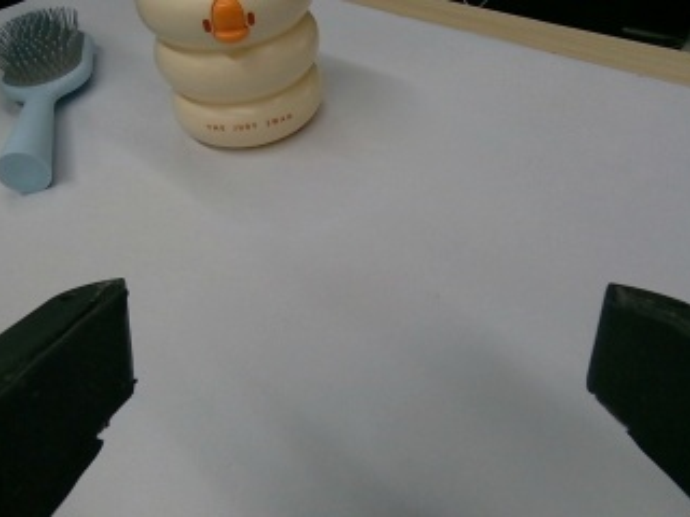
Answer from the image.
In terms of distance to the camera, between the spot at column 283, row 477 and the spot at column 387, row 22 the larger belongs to the spot at column 387, row 22.
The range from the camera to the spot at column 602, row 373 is 8.3 centimeters.
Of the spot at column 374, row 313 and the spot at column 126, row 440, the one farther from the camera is the spot at column 374, row 313.
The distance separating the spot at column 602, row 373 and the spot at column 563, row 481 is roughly 10.3 centimeters.
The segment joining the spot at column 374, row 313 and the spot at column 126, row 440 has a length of 11.6 centimeters.
